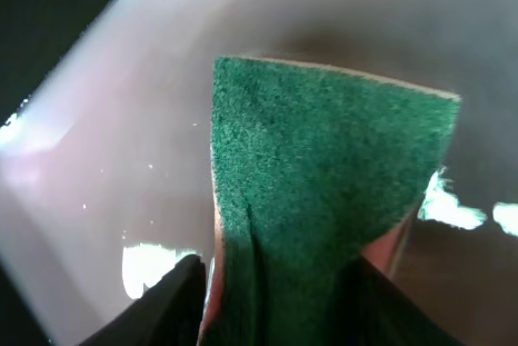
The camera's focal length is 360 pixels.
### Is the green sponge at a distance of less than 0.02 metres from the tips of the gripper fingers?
No

